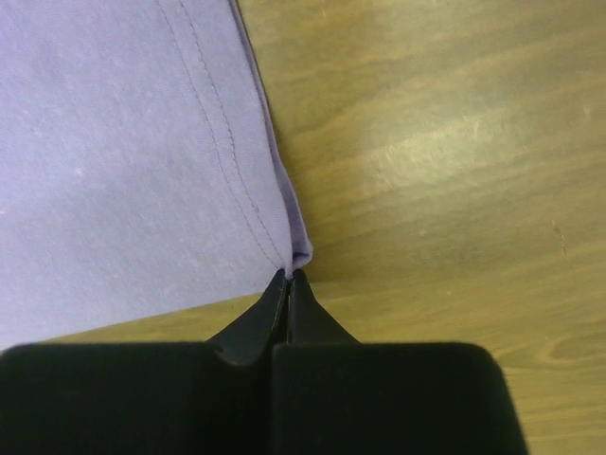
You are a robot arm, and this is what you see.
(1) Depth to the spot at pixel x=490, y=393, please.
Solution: 0.031 m
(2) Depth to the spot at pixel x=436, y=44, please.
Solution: 0.111 m
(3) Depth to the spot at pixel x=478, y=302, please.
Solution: 0.155 m
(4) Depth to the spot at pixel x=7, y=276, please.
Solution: 0.158 m
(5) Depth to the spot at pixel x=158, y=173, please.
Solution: 0.134 m
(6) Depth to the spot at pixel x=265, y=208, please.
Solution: 0.137 m
